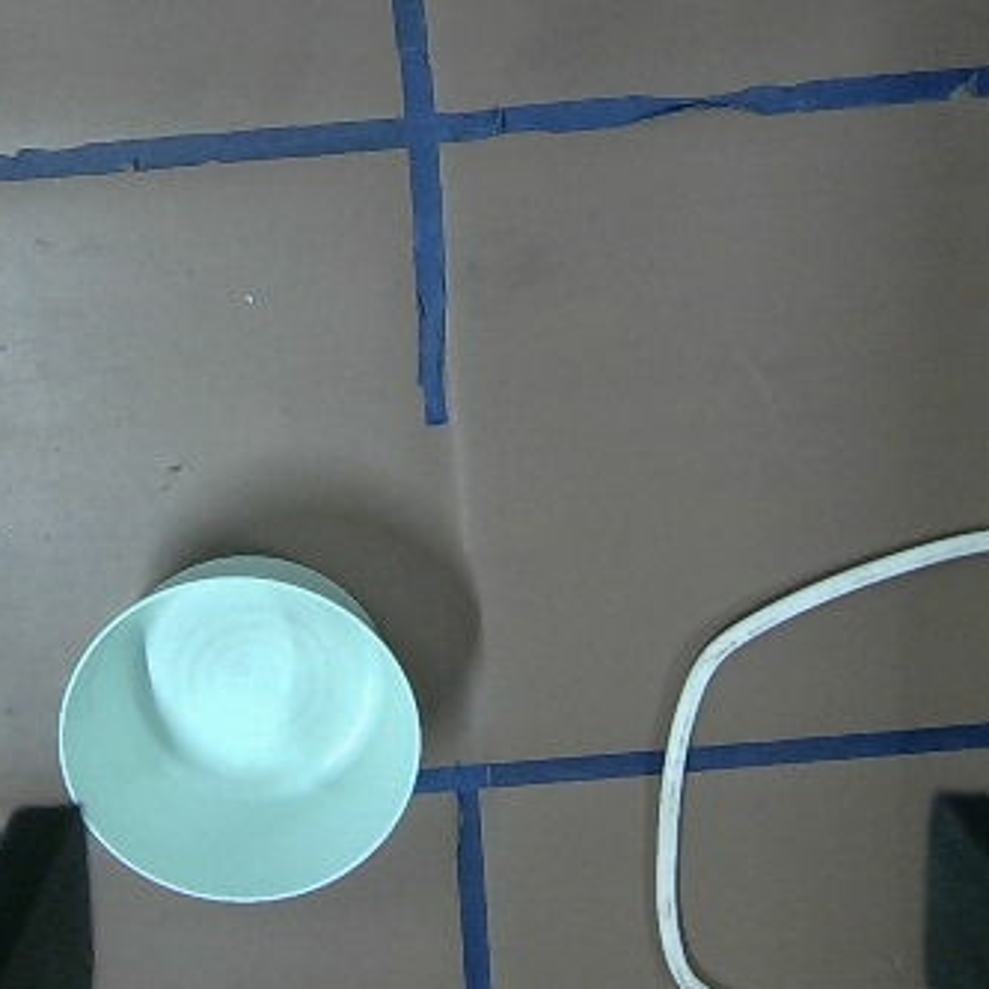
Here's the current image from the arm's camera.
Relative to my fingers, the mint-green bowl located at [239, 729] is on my left.
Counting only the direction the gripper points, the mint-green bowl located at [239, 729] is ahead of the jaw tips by 327 millimetres.
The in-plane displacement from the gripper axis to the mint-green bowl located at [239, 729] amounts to 71 millimetres to the left and 116 millimetres down.
